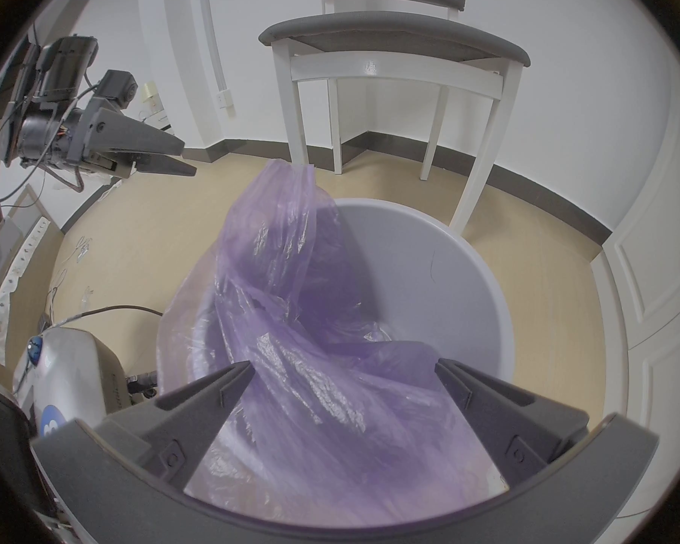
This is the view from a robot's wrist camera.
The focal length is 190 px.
[INFO] the spot at 411,236 camera distance: 0.185 metres.
[INFO] the spot at 376,193 camera distance: 0.610 metres.
[INFO] the spot at 389,222 camera distance: 0.188 metres.
